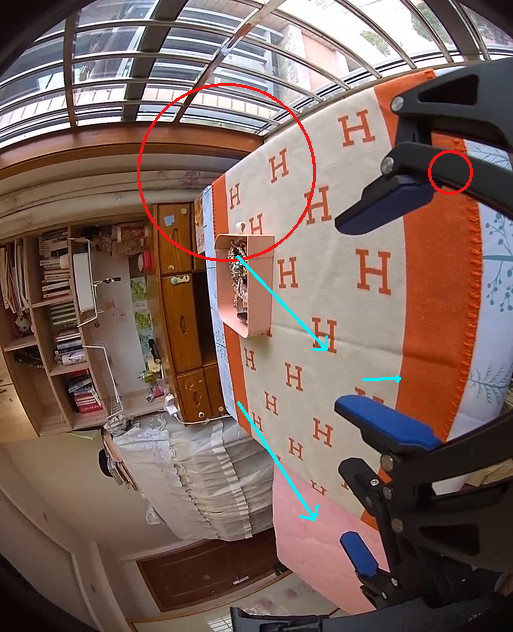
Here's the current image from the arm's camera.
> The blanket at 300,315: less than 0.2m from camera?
no
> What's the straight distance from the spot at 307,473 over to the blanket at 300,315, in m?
Close to 0.334m.
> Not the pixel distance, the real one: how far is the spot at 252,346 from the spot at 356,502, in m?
It's about 0.376m.
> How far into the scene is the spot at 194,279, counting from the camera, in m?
About 1.134m from the camera.
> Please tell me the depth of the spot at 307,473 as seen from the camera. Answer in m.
0.418m or so.
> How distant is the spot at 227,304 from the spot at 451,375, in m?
roughly 0.423m
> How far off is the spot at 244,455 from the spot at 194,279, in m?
About 1.122m apart.
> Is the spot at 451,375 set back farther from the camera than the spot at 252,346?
no
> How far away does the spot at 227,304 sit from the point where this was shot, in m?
It's roughly 0.500m from the lens.
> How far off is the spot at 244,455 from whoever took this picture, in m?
Somewhere near 1.360m.
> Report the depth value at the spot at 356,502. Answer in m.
The spot at 356,502 sits about 0.312m away.
